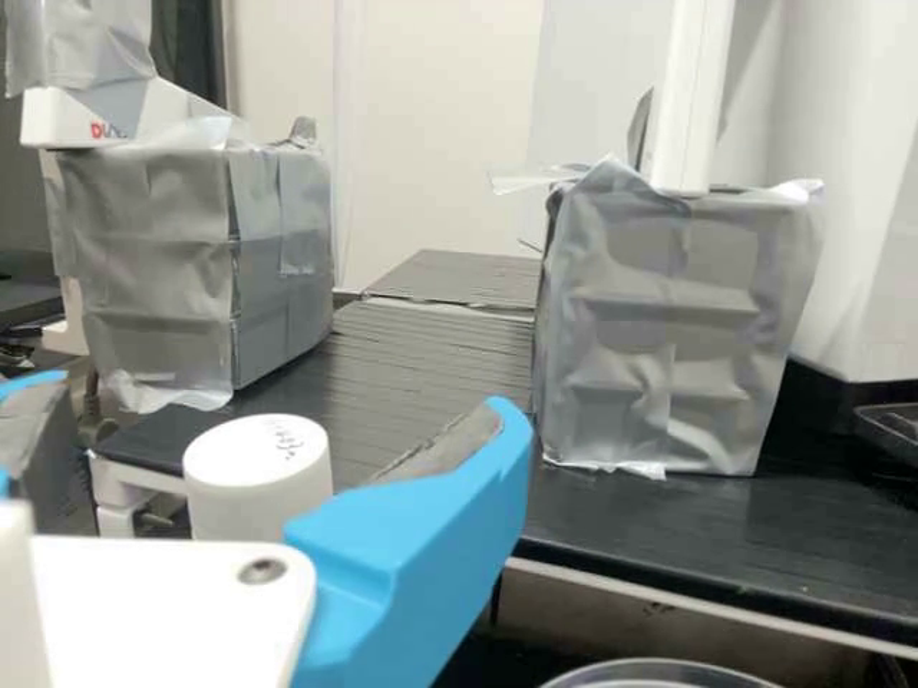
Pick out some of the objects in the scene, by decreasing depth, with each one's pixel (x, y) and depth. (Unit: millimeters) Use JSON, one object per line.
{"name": "gray taped box", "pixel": [201, 268], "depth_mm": 286}
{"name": "gray taped box", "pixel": [666, 326], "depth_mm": 241}

